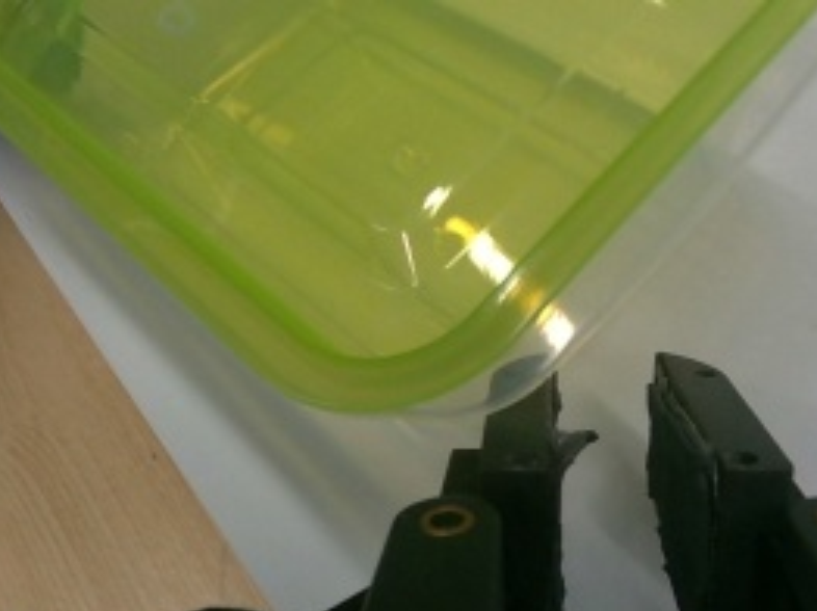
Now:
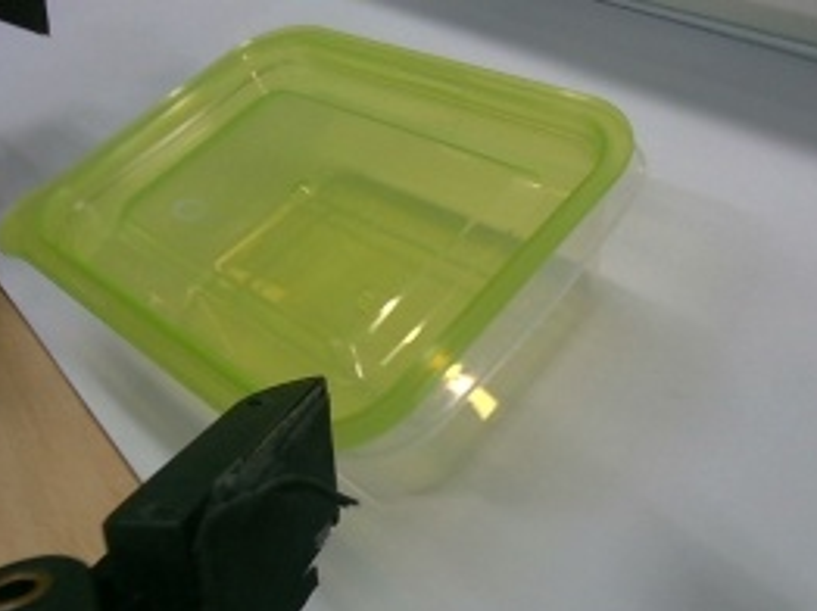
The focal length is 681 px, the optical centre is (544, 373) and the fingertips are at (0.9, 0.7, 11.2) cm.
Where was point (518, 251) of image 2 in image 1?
[646, 129]
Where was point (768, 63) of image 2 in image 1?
out of view
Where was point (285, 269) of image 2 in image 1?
[295, 105]
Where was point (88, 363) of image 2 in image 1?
[45, 209]
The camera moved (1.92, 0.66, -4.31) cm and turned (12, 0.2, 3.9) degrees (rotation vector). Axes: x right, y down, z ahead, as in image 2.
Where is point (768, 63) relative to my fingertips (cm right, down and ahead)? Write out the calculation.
In image 1: out of view, so can't triangulate
Depth ≈ 24.1 cm
Right of the camera = (x - centre x) × depth / focal length = (768 - 544) × 24.1 / 681 = 7.9 cm
Down from the camera = (y - centre y) × depth / focal length = (63 - 373) × 24.1 / 681 = -11.0 cm
From the fingertips = (right, down, depth) - fingertips = (7.9, -11.0, 24.1) - (0.9, 0.7, 11.2) = (7.0, -11.7, 12.9) cm
Between the fingers? no
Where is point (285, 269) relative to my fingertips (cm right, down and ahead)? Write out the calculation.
In image 1: (295, 105)
Lens distortion: small
Corrected for the turn = (295, 105) rotated by (-12, -0.2, -3.9) degrees = (294, 275)
Shift in x = 294 - 285 = 9 px, too small to triangulate
Depth ≈ 22.2 cm
Right of the camera = (x - centre x) × depth / focal length = (285 - 544) × 22.2 / 681 = -8.4 cm
Down from the camera = (y - centre y) × depth / focal length = (269 - 373) × 22.2 / 681 = -3.4 cm
From the fingertips = (right, down, depth) - fingertips = (-8.4, -3.4, 22.2) - (0.9, 0.7, 11.2) = (-9.3, -4.1, 11.0) cm
Between the fingers? no
